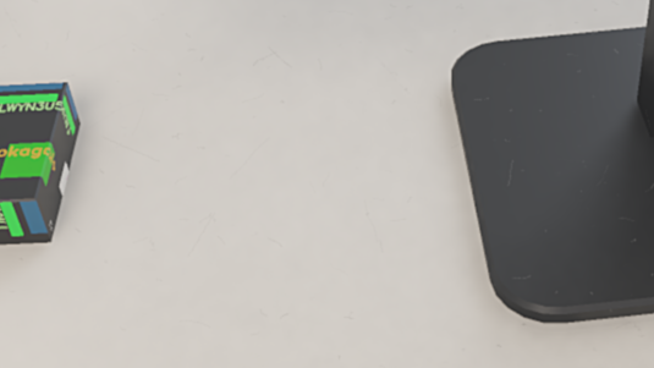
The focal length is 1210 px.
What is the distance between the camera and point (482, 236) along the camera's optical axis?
0.503m

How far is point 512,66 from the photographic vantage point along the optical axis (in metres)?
0.572

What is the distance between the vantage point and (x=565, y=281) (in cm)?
47.8

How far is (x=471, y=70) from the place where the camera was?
57.2 cm

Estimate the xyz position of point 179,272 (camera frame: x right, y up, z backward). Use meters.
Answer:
(-0.062, -0.037, -0.513)

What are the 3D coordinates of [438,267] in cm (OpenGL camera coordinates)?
(4.6, -3.5, -50.2)

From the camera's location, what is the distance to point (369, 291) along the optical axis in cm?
49.7

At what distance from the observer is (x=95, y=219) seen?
53.8 centimetres

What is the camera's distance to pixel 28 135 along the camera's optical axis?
53.9 cm

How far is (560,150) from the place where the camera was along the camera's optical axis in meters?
0.529

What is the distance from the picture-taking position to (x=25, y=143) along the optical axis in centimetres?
53.5
